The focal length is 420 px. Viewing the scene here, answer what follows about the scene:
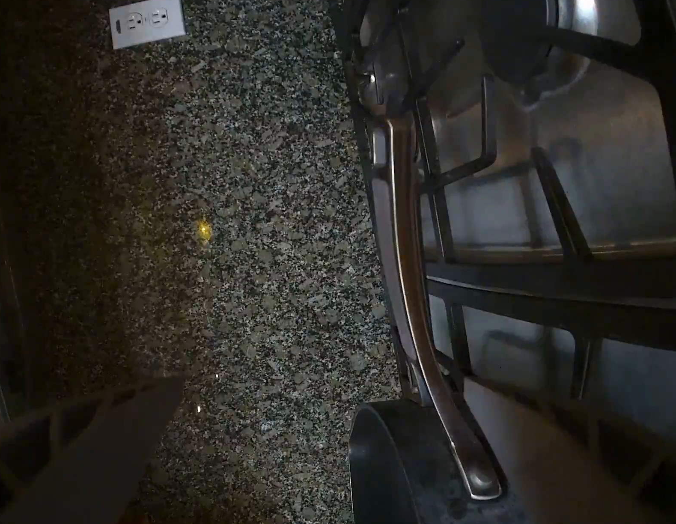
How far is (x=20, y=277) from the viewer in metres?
0.572

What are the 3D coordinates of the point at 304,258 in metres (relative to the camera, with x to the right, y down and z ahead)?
(-0.051, -0.005, 0.627)

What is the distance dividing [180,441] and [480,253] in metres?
0.549

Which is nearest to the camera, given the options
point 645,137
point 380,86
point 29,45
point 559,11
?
point 645,137

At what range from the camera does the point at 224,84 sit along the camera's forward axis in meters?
0.605

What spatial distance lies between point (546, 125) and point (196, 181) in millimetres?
518

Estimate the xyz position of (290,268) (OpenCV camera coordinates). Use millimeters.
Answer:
(-70, 9, 624)

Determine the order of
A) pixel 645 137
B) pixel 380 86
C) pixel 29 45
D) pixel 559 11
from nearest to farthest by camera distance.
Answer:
1. pixel 645 137
2. pixel 559 11
3. pixel 380 86
4. pixel 29 45

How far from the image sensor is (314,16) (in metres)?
0.617

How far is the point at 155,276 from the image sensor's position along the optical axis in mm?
601

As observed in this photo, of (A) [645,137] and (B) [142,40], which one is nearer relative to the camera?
(A) [645,137]

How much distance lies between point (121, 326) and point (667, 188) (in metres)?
0.651

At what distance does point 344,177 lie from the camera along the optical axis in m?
0.630

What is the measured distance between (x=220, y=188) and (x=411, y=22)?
1.246 feet

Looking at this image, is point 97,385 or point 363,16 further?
point 97,385

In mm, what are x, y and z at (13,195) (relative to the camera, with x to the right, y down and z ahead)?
(-492, -104, 571)

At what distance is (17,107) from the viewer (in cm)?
56.7

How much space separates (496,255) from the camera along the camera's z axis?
263 mm

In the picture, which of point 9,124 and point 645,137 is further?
point 9,124

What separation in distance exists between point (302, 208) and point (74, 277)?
359mm

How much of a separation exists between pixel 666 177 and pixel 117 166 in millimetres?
645

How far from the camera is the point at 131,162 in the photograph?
592 mm

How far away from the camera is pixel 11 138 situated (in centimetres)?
56.7
